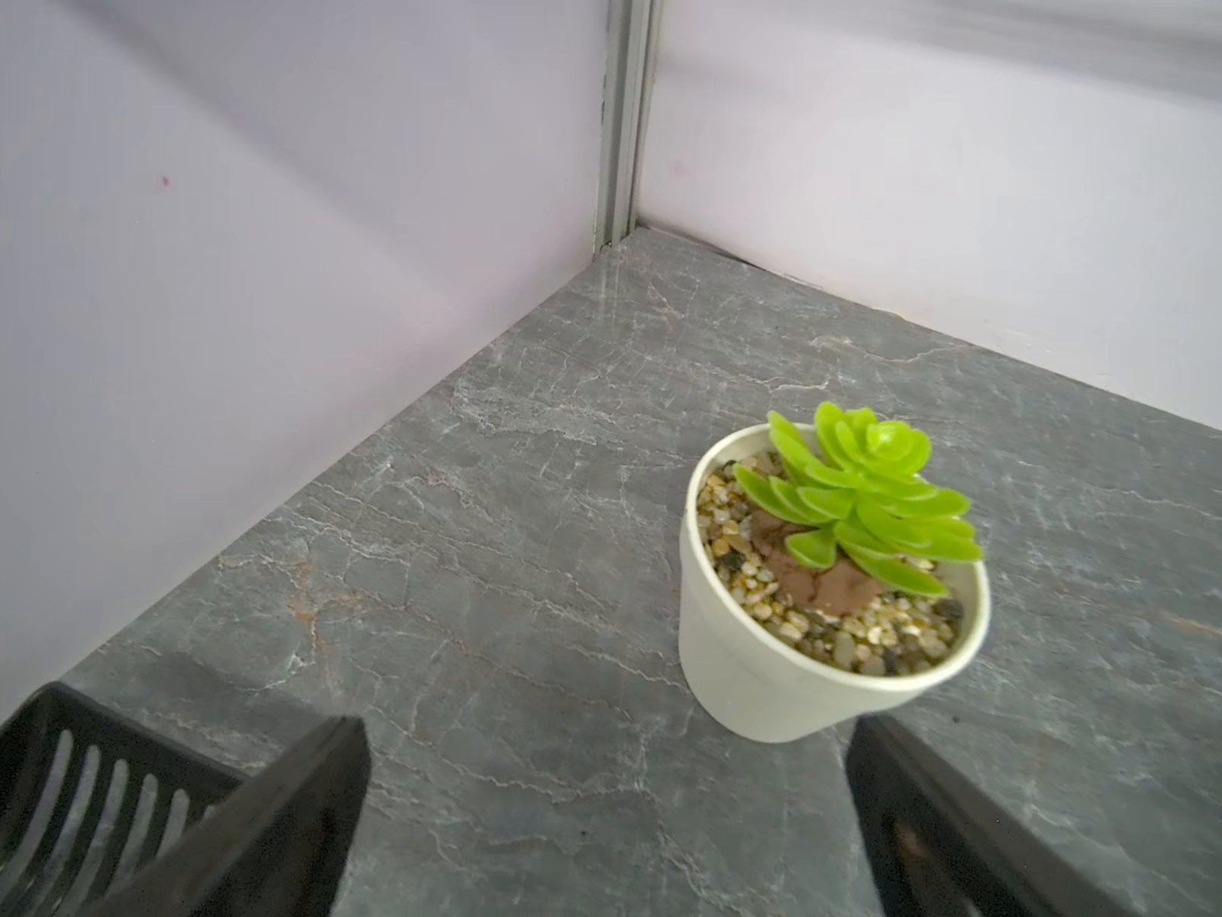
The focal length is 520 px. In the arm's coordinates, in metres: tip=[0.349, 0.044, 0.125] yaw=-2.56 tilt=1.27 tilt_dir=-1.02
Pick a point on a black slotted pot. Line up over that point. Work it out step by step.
Black slotted pot: at (57, 793)
Going straight down, the gripper lands at: (569, 866)
Error right in the image ≈ -0.162 m
Error up in the image ≈ 0.013 m
Image right, in the arm's axes = (cos(yaw), sin(yaw)) = (cos(-2.56), sin(-2.56)) = (-0.836, -0.549)
Image up, in the arm's axes = (-sin(yaw), cos(yaw)) = (0.549, -0.836)
Move = error right · image right + error up · image up = -0.162 · (-0.836, -0.549) + 0.013 · (0.549, -0.836) = (0.143, 0.078) m
New position = tip + move = (0.349, 0.044) + (0.143, 0.078) = (0.492, 0.122) m
Length of the move = √(0.143² + 0.078²) = 0.163 m
Lined up before moving (within 0.02 m)? 0.163 ≥ 0.02, so no
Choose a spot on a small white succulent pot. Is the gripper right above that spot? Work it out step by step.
Small white succulent pot: at (811, 644)
Going straight down, the gripper lands at: (569, 866)
Error right in the image ≈ 0.065 m
Error up in the image ≈ 0.037 m
Image right, in the arm's axes = (cos(yaw), sin(yaw)) = (cos(-2.56), sin(-2.56)) = (-0.836, -0.549)
Image up, in the arm's axes = (-sin(yaw), cos(yaw)) = (0.549, -0.836)
Move = error right · image right + error up · image up = 0.065 · (-0.836, -0.549) + 0.037 · (0.549, -0.836) = (-0.034, -0.067) m
New position = tip + move = (0.349, 0.044) + (-0.034, -0.067) = (0.315, -0.023) m
Length of the move = √((-0.034)² + (-0.067)²) = 0.075 m
Lined up (within 0.02 m)? 0.075 ≥ 0.02, so no
